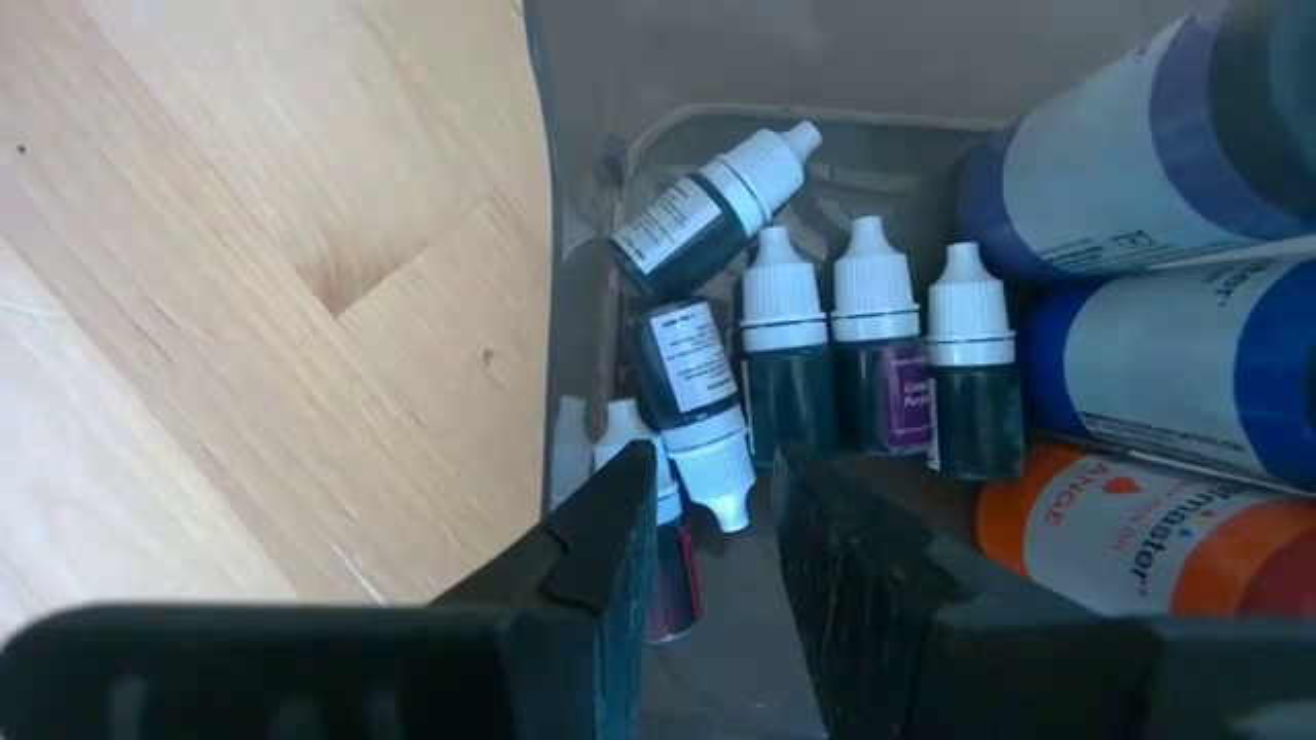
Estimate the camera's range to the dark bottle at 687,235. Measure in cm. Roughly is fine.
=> 13 cm
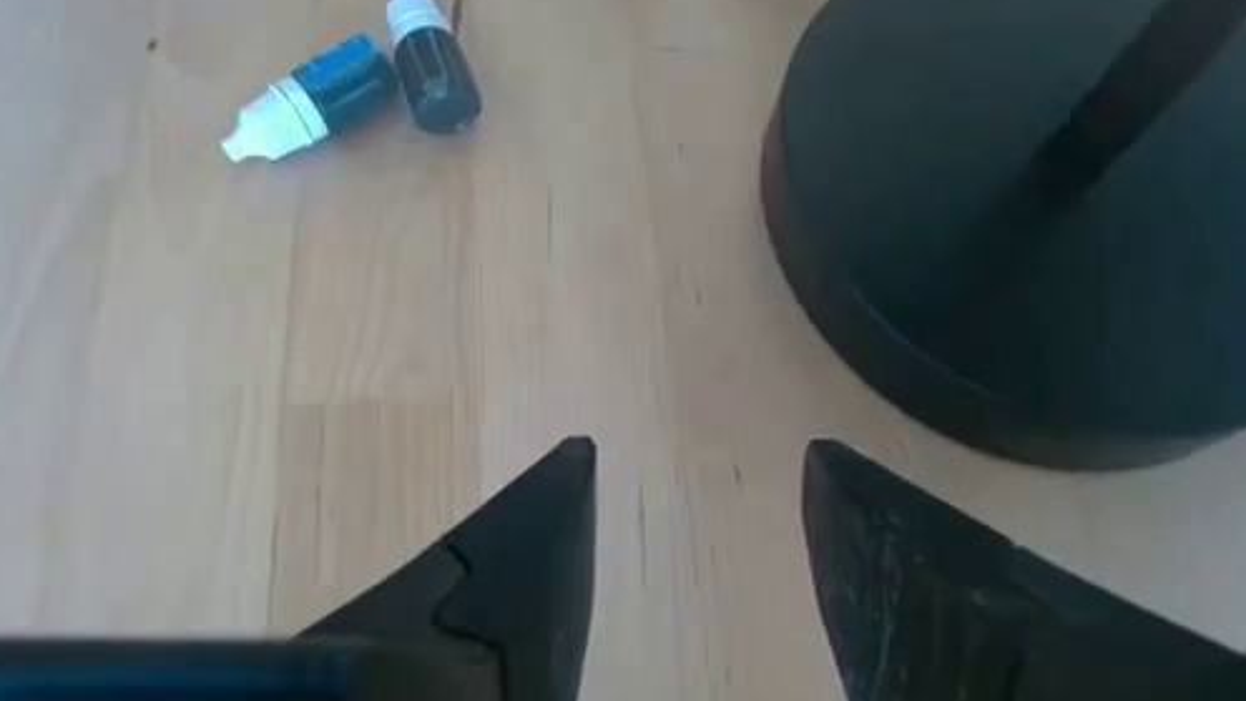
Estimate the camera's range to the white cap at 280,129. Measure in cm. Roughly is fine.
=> 21 cm
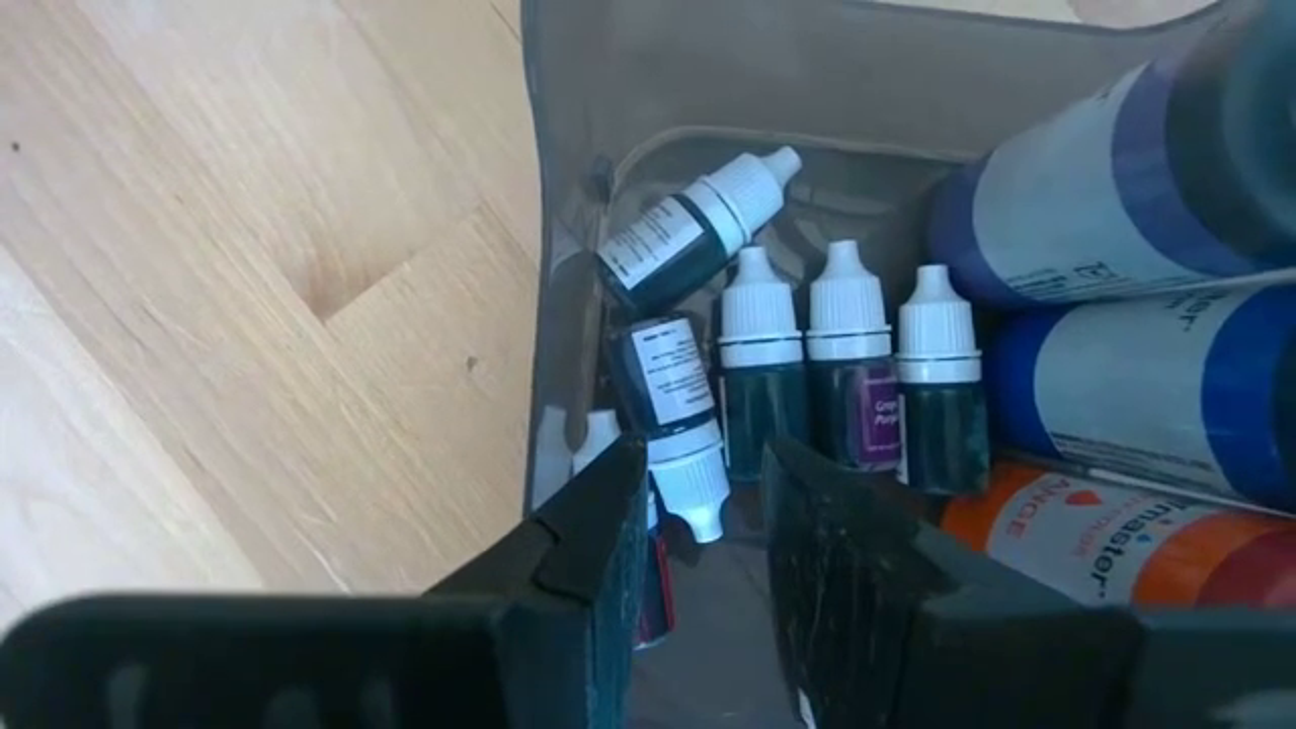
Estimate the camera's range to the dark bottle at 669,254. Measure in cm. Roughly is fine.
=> 13 cm
